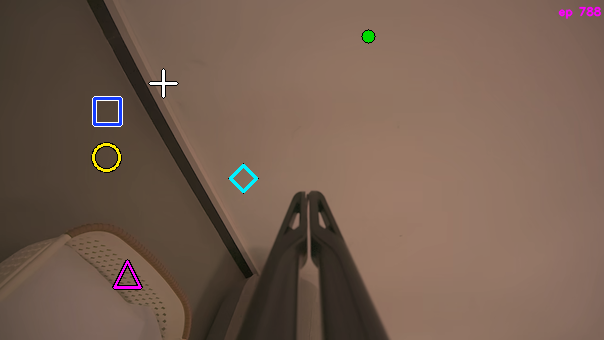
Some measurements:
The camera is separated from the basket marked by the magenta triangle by 40.3cm.
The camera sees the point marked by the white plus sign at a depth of 56.3cm.
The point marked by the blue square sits 49.8cm from the camera.
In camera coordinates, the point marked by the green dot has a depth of 46.3cm.
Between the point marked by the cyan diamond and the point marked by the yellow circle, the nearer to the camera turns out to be the point marked by the yellow circle.
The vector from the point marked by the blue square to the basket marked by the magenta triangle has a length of 35.8cm.
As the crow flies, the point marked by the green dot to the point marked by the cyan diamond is 47.9cm.
